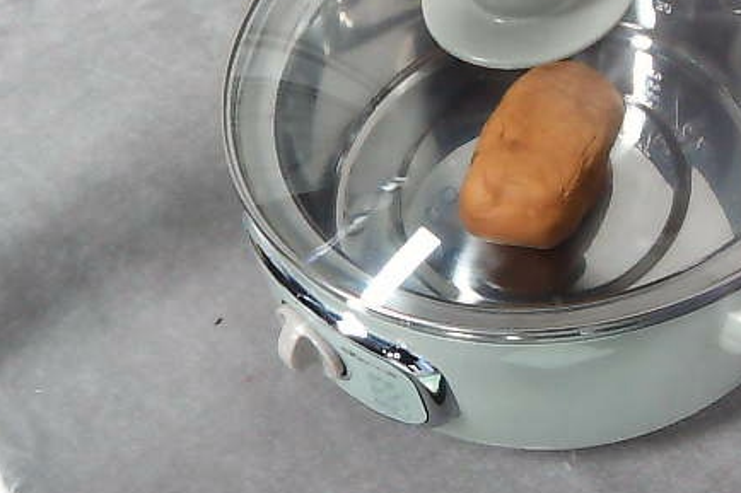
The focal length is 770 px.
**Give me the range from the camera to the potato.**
Maybe 311 millimeters.

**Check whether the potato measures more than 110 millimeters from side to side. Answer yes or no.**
No

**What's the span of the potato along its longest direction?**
83 millimeters.

